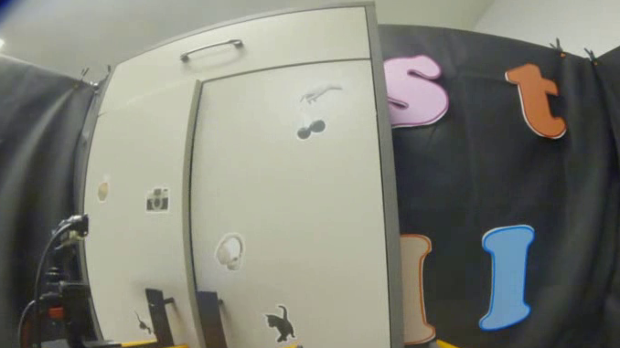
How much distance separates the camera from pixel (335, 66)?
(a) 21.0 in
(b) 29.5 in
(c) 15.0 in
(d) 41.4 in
c
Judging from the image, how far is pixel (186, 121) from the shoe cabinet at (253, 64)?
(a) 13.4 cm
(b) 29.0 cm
a
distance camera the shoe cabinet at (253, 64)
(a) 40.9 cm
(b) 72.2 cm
a
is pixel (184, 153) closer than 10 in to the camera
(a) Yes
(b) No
b
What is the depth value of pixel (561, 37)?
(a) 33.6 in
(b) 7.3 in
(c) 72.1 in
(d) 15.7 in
a
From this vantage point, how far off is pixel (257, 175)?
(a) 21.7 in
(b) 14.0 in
b
